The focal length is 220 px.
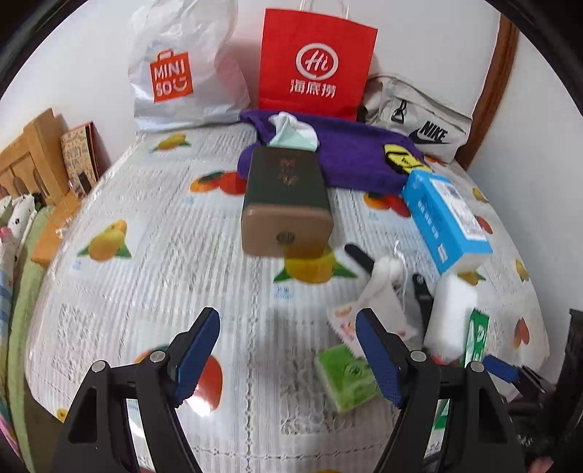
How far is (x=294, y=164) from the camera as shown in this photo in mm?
227

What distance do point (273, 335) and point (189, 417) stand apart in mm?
103

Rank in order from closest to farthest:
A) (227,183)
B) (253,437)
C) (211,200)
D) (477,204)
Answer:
(253,437), (211,200), (227,183), (477,204)

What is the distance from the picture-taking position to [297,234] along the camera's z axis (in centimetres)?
20.2

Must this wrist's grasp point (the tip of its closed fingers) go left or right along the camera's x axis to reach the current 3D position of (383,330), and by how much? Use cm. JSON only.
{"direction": "right", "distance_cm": 4.2}

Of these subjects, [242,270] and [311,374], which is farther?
[242,270]

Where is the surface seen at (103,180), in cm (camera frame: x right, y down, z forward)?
(-31.9, -12.5, 27.4)

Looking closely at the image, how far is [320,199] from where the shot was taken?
198 mm

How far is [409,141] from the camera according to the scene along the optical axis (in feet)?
1.349

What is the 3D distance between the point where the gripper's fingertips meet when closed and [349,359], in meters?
0.067

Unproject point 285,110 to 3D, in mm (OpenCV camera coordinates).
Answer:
(-5, -315, 424)

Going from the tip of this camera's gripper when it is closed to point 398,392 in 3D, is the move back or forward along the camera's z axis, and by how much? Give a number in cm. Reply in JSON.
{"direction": "back", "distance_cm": 7.2}

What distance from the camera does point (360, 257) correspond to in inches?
9.47

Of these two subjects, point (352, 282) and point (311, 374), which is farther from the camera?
point (352, 282)

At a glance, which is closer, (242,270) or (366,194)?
(242,270)

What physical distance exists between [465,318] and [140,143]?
0.591m

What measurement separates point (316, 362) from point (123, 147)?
784 mm

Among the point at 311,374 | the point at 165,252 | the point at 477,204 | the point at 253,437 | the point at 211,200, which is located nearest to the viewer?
the point at 253,437

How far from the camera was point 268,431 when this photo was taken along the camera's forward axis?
5.20 inches

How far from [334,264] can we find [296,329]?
3.28 inches

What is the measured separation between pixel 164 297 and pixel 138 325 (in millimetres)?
38

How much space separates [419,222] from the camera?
285mm

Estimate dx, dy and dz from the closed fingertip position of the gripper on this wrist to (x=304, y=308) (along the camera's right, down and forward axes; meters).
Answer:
(0.015, 0.016, 0.069)

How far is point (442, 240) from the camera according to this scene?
0.784 ft

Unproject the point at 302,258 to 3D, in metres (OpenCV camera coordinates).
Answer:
(0.015, 0.006, 0.232)

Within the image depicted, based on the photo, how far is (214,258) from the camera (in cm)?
21.8

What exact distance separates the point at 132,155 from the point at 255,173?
0.997ft
